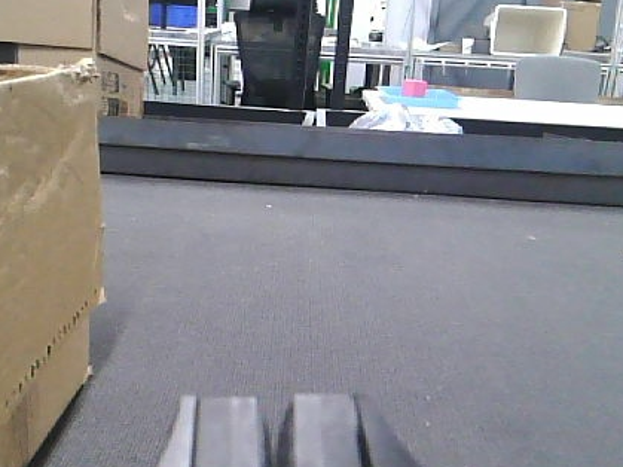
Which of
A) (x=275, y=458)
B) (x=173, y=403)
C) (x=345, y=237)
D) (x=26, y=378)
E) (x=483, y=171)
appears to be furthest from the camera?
(x=483, y=171)

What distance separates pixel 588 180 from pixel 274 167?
1.431 ft

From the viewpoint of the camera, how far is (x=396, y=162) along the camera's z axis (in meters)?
1.063

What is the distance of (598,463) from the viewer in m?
0.420

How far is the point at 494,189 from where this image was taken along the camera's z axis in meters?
1.064

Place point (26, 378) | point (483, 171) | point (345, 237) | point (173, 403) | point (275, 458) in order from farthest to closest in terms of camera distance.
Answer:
1. point (483, 171)
2. point (345, 237)
3. point (173, 403)
4. point (26, 378)
5. point (275, 458)

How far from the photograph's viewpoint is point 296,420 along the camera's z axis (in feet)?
0.335

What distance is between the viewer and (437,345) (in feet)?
1.821

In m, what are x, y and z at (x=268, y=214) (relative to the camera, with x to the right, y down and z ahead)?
(-0.052, -0.023, 0.896)

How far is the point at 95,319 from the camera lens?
1.867ft

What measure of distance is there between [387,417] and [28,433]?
0.689ft

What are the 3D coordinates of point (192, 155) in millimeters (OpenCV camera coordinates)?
(-173, -114, 1068)

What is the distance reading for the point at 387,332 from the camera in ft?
1.879

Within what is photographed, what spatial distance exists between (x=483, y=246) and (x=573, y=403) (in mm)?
333

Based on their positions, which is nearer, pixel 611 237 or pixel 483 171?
pixel 611 237

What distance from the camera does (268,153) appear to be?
3.489 feet

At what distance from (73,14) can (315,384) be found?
31.14 inches

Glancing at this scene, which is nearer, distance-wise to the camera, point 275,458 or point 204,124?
point 275,458

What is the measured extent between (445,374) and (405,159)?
588 mm

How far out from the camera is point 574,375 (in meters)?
0.523

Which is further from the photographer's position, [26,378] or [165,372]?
[165,372]

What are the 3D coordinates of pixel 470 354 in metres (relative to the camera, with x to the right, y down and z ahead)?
(0.116, 0.089, 0.544)

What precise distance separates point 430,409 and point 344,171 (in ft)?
2.089
